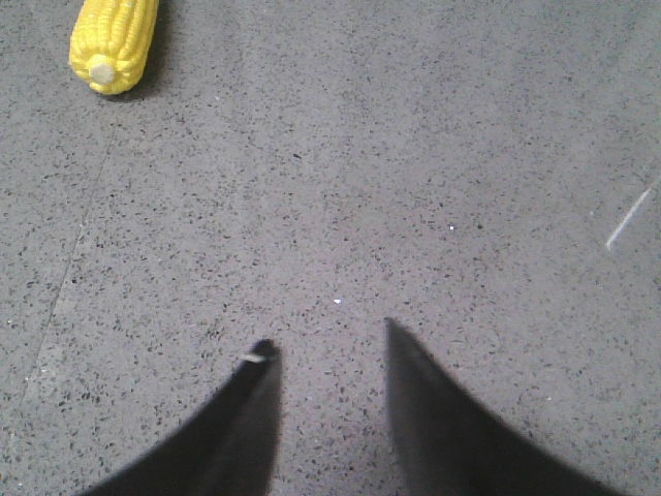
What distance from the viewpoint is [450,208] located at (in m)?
0.320

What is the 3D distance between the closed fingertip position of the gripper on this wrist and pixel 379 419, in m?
0.139

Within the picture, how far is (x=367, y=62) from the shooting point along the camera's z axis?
0.403 metres

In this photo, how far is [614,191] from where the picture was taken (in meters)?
0.334

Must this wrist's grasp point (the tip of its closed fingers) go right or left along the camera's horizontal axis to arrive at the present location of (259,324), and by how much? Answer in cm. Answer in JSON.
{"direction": "left", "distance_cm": 3.8}

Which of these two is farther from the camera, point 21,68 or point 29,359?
point 21,68

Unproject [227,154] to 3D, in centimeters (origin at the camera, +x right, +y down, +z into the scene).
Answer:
(-6.6, -5.4, 33.8)

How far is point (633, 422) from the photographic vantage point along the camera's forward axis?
0.247 metres

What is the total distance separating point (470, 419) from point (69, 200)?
0.296 metres

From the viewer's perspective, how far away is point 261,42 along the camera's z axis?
412 millimetres

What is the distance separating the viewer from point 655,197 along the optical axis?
0.332 metres

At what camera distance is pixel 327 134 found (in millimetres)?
354

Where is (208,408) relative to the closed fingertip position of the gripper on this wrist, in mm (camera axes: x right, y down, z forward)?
(-23, -4, -32)

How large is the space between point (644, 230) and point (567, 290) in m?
0.075

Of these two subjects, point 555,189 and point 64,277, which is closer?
point 64,277

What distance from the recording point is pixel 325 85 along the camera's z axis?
0.385 m

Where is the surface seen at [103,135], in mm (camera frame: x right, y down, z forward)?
(-150, -67, 343)

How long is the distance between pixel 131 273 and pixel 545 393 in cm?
22.5

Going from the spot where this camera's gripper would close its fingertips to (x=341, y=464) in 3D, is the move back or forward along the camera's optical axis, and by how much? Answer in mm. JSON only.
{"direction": "forward", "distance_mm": 113}

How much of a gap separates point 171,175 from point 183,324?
10.7cm

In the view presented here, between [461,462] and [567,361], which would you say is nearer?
[461,462]

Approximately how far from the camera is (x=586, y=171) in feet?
1.128

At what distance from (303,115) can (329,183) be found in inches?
2.64

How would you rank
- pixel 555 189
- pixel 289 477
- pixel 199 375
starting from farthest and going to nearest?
1. pixel 555 189
2. pixel 199 375
3. pixel 289 477

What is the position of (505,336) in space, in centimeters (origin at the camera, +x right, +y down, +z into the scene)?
(9.4, 5.3, 27.0)

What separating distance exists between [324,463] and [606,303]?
0.178m

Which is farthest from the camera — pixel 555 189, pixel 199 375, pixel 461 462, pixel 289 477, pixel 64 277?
pixel 555 189
